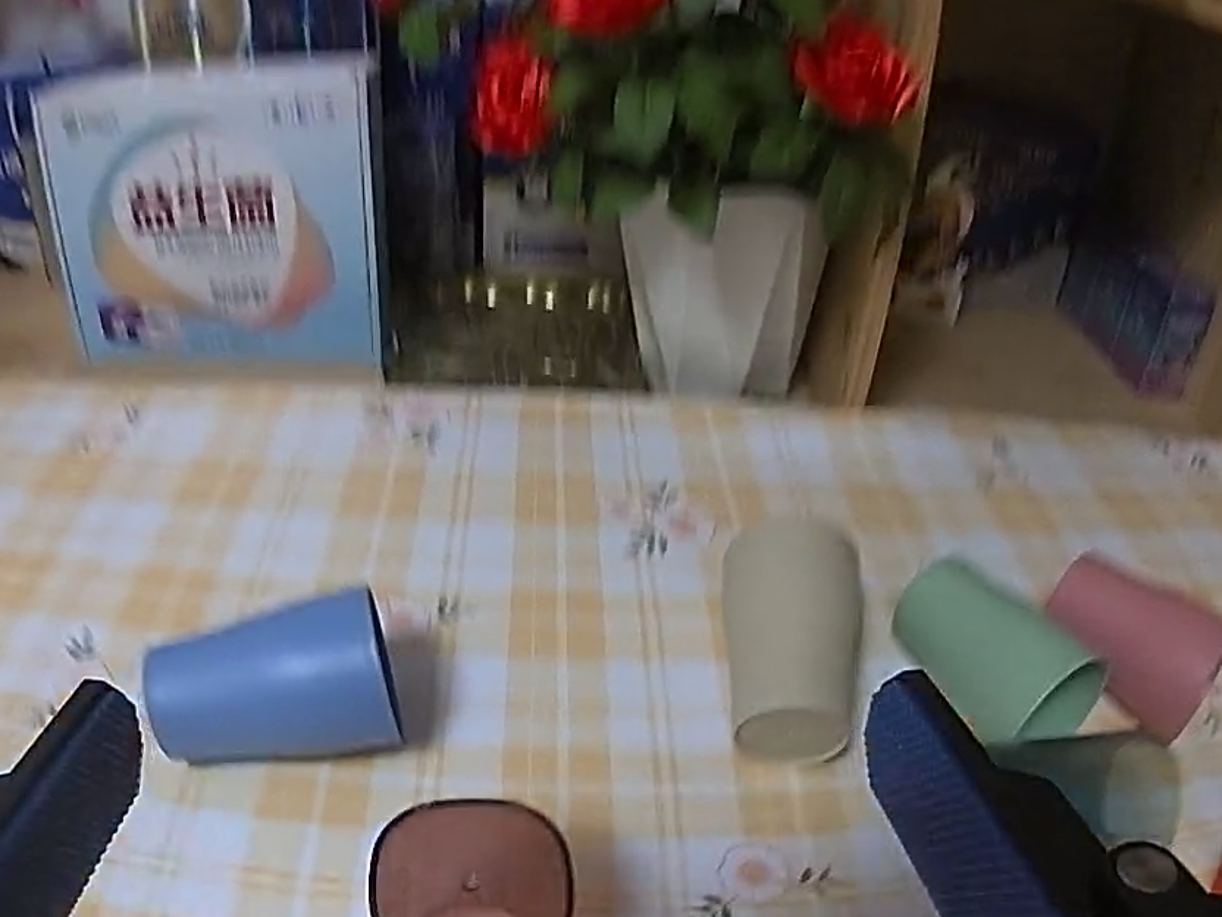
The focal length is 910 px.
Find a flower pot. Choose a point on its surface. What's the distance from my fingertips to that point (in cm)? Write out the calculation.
Where the fingertips would meet: at (496, 657), depth ≈ 13.1 cm
Flower pot: at (720, 304), depth ≈ 60.9 cm
Forward = object depth − fingertip depth = 60.9 − 13.1 = 47.8 cm
Right of the fingertips ≈ 15.4 cm
Down from the fingertips ≈ -11.6 cm
Distance = √(forward² + right² + down²) = √(47.8² + 15.4² + (-11.6)²) = 51.5 cm
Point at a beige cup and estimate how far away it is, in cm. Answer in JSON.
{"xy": [793, 576], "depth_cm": 39.9}
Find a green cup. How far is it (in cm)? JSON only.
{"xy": [998, 656], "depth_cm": 36.0}
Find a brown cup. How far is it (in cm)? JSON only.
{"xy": [475, 888], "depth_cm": 25.0}
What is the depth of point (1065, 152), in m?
0.772
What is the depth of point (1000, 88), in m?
0.803
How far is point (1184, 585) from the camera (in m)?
0.468
